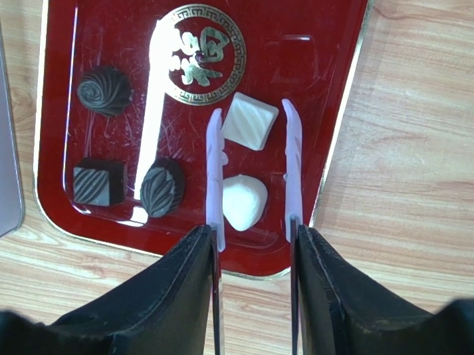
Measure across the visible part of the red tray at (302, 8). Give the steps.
Real size ~ 17.2 cm
Edge pixels: (41, 97), (340, 114)
Size in the image = sqrt((340 - 41)**2 + (114 - 97)**2) = 299 px
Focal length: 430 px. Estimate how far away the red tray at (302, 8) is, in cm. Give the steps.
Distance = focal length * real size / size in the image = 430 * 17.2 / 299 = 24.7 cm
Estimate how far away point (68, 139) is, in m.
0.263
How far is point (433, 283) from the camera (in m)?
0.272
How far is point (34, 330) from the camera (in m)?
0.041
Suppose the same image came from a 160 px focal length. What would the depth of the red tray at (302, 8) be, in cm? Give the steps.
Distance = focal length * real size / size in the image = 160 * 17.2 / 299 = 9.2 cm
